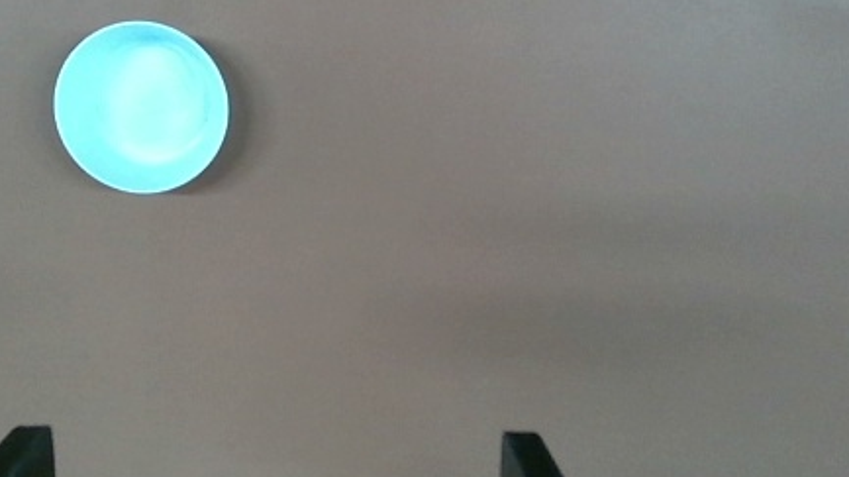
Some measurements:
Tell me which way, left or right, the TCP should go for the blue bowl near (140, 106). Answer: left
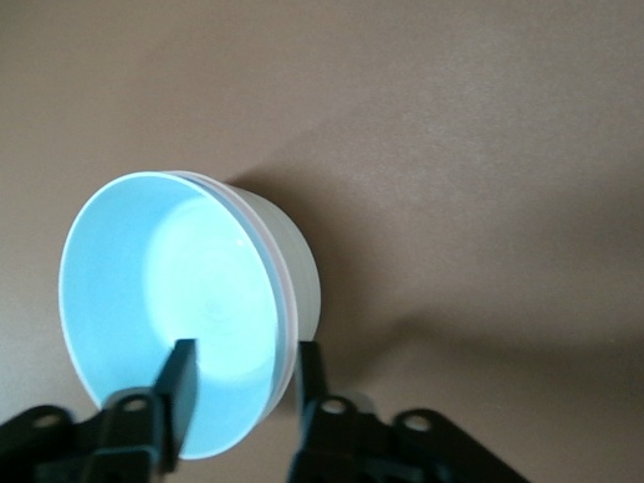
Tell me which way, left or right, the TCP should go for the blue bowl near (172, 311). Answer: left
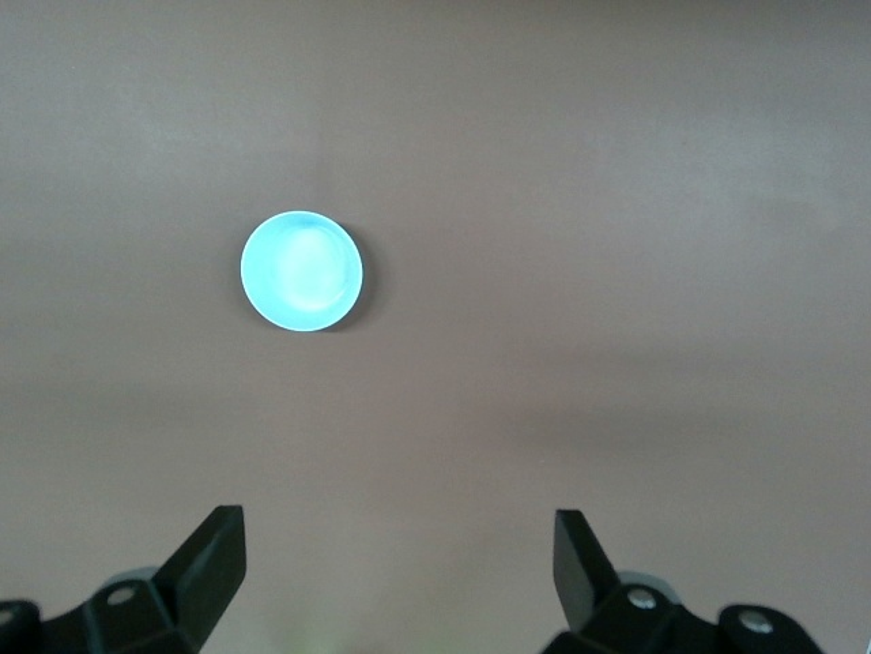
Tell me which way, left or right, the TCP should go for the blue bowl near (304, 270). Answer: left
